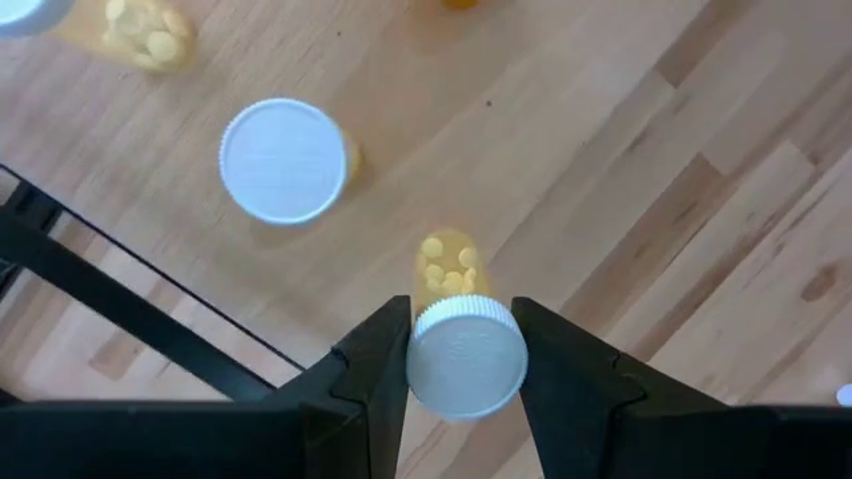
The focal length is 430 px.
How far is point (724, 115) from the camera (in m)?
0.303
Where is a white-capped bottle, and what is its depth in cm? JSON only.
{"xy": [284, 159], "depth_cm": 9.0}
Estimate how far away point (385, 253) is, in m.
0.156
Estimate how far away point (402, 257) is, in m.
0.157
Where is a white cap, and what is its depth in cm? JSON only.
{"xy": [463, 349], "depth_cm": 8.7}
